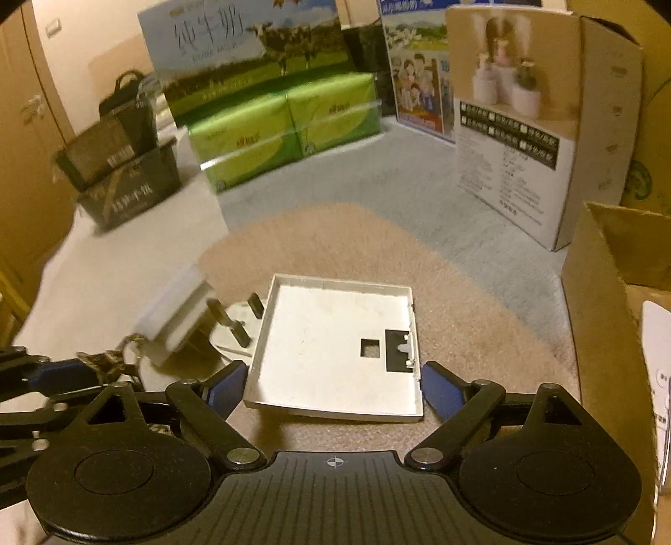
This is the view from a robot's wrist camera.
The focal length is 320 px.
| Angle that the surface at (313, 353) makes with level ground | 21° |
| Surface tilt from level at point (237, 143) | 88° |
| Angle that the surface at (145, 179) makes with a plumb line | 9° |
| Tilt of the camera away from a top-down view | 48° |
